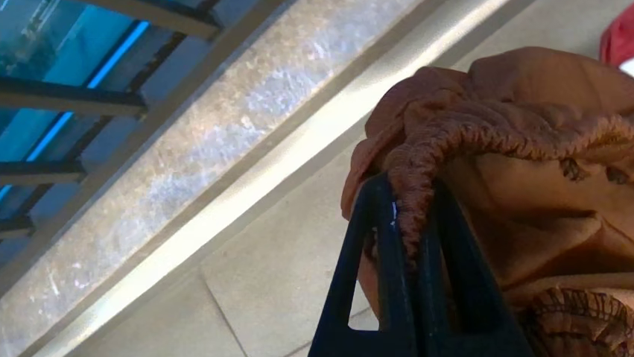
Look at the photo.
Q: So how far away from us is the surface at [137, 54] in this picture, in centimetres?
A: Estimated at 52.0cm.
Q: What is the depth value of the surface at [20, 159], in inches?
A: Around 21.8in.
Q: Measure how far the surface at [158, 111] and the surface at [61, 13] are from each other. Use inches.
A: My estimate is 6.0in.
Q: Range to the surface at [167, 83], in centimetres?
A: I'd say 55.3cm.
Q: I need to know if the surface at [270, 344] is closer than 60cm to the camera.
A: no
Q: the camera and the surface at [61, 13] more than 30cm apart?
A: yes
